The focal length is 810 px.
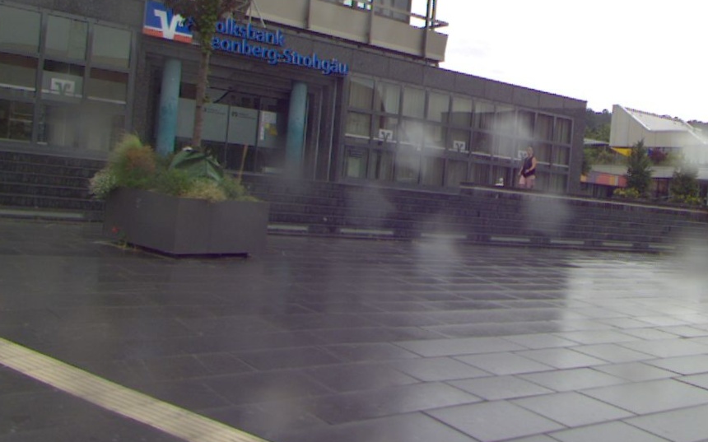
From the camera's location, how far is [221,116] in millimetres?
23401

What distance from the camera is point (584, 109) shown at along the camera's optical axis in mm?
29969

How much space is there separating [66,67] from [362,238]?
30.3 feet

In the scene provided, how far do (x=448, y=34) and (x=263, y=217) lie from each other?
21.4 metres

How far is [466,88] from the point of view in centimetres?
2660

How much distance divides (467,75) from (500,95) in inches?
64.6

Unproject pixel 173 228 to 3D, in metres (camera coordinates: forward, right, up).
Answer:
(10.43, -2.17, -0.08)

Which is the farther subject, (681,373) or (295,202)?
(295,202)

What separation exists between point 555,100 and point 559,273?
16861 millimetres

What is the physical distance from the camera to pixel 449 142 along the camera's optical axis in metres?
26.5

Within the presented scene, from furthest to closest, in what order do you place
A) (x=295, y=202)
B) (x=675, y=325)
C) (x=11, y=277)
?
(x=295, y=202) → (x=675, y=325) → (x=11, y=277)

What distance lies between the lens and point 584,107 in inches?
1180

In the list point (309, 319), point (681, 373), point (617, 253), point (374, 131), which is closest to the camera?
point (681, 373)

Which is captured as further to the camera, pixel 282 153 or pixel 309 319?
pixel 282 153

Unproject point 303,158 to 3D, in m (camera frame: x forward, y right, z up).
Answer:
(24.46, -1.42, 1.78)

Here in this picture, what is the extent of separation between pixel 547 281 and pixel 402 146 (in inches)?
553

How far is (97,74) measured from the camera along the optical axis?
2381cm

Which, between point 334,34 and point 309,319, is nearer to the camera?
point 309,319

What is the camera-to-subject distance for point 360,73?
2447 centimetres

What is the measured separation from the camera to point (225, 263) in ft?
35.6

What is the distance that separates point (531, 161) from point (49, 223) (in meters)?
16.6

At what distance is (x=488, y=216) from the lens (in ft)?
64.8

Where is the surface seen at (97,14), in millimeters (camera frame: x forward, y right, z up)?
(20371, -5975, 4738)
